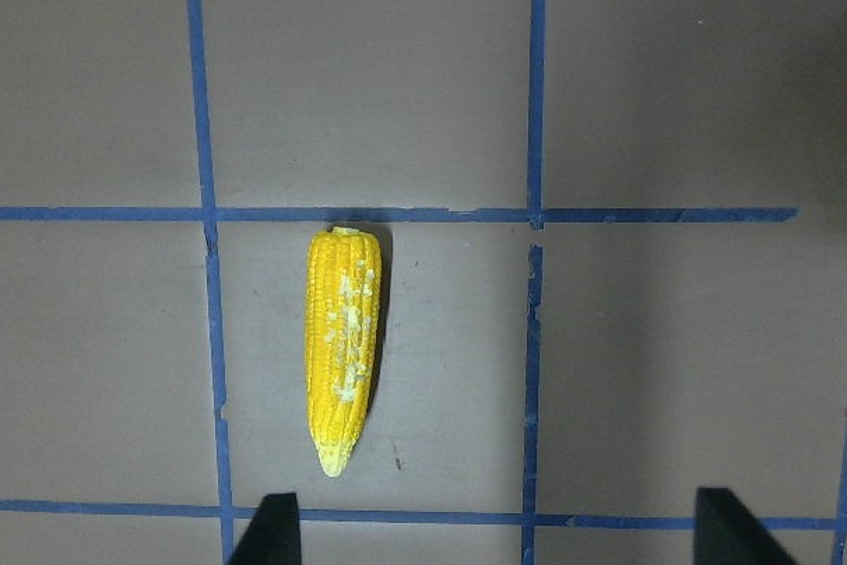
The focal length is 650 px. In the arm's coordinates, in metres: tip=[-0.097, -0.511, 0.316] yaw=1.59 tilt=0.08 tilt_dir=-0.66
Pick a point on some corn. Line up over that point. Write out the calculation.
Corn: at (343, 258)
Spot straight below the gripper: (479, 279)
Offset right in the picture ≈ -0.093 m
Offset up in the picture ≈ 0.022 m
Picture right, in the arm's axes = (cos(yaw), sin(yaw)) = (cos(1.59), sin(1.59)) = (-0.019, 1.000)
Picture up, in the arm's axes = (-sin(yaw), cos(yaw)) = (-1.000, -0.019)
Move = offset right · picture right + offset up · picture up = -0.093 · (-0.019, 1.000) + 0.022 · (-1.000, -0.019) = (-0.020, -0.093) m
Target = tip + move = (-0.097, -0.511) + (-0.020, -0.093) = (-0.117, -0.604) m
Distance to move = √((-0.020)² + (-0.093)²) = 0.095 m
Lined up before the move (within 0.02 m)? 0.095 ≥ 0.02, so no
